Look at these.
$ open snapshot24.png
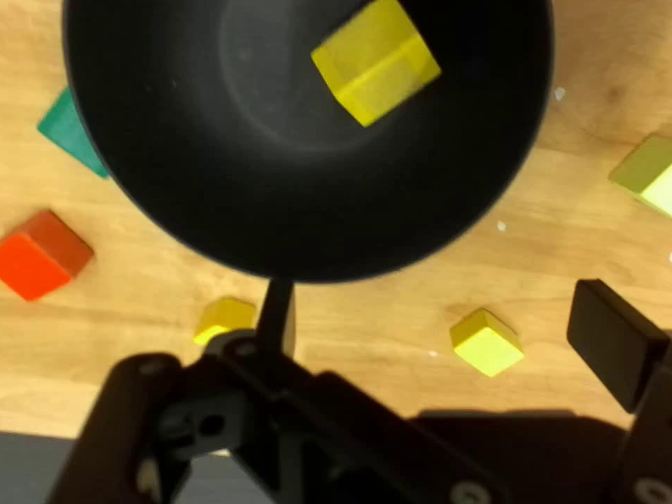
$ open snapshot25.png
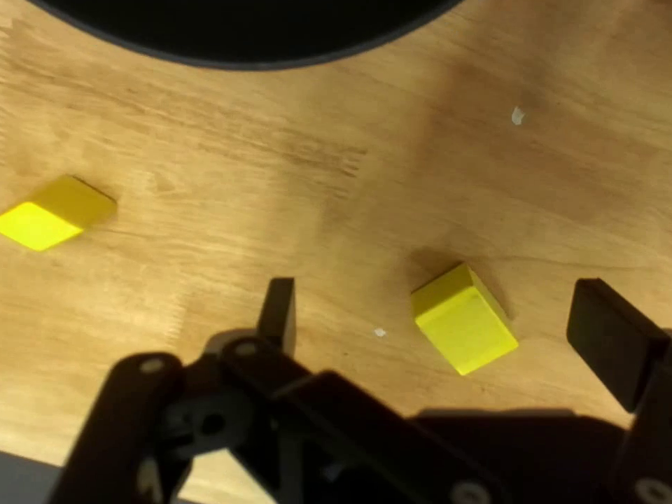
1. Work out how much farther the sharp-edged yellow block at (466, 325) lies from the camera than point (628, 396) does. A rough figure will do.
Approximately 7 cm
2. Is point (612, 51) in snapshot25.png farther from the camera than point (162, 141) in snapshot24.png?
No
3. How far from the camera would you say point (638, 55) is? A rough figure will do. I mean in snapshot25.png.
Approximately 17 cm
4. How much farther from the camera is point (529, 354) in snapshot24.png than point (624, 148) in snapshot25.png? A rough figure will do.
16 cm
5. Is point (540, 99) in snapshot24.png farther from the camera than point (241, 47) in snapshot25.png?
Yes
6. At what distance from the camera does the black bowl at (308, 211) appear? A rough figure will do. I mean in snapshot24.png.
Approximately 25 cm
